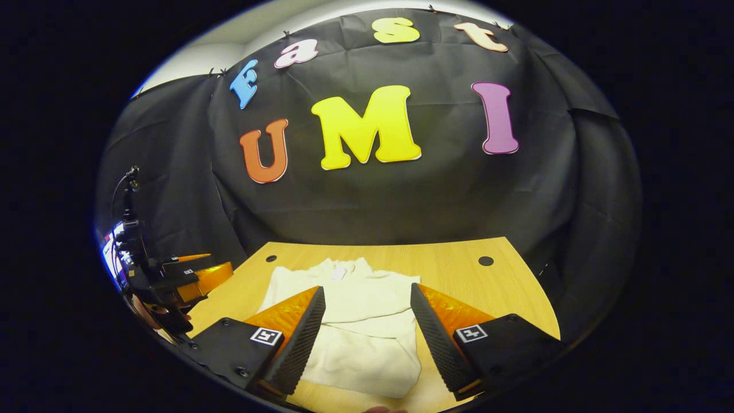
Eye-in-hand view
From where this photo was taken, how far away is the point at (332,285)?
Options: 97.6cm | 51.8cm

51.8cm

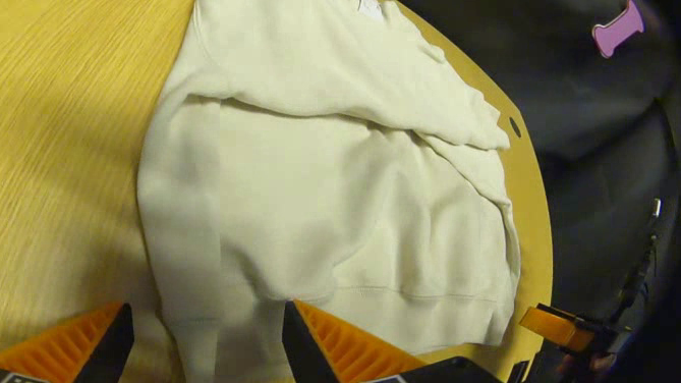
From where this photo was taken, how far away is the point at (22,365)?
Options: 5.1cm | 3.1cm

5.1cm

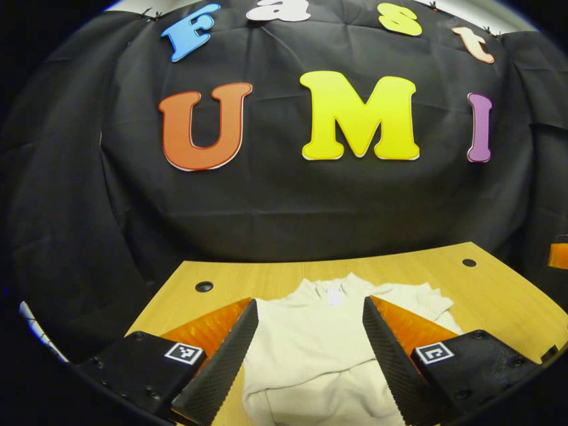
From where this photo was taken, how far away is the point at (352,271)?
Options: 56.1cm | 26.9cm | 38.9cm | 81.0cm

56.1cm

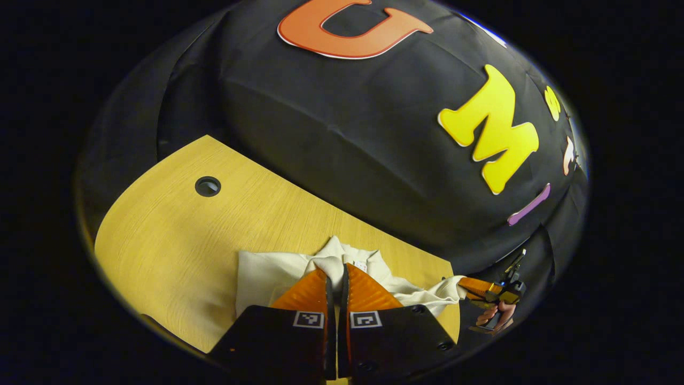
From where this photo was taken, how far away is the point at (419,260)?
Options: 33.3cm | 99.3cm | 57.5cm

57.5cm

